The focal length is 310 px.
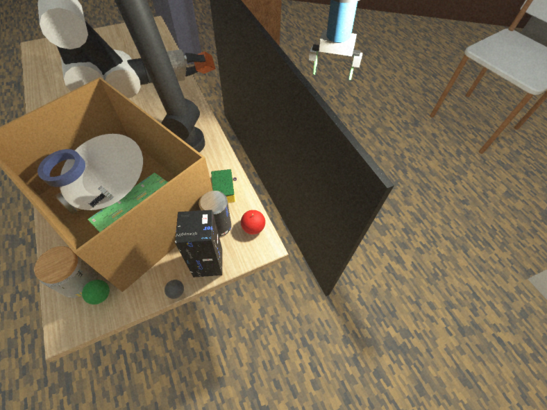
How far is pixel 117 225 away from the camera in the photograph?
23.18 inches

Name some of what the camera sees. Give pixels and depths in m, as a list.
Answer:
- can (219, 210): 0.718 m
- jar (64, 271): 0.646 m
- ball (174, 288): 0.699 m

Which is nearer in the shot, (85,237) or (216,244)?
(216,244)

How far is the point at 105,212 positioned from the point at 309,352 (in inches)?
37.67

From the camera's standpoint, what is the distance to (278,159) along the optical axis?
1.346 m

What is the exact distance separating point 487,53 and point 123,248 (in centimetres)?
199.6

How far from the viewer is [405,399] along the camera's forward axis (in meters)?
1.202

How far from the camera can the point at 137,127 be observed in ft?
2.789

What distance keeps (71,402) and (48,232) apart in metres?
0.769

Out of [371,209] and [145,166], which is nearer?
[371,209]

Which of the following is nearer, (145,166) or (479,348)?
(145,166)

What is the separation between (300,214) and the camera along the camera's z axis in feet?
4.377

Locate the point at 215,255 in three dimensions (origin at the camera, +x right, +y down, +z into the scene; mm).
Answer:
(-122, 107, 662)

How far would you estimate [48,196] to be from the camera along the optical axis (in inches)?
34.07

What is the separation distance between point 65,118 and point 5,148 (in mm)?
145

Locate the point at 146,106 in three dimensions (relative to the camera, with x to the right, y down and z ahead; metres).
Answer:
(-0.433, -0.337, 1.077)

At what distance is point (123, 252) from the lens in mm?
648

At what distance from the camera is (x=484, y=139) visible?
196.8 centimetres
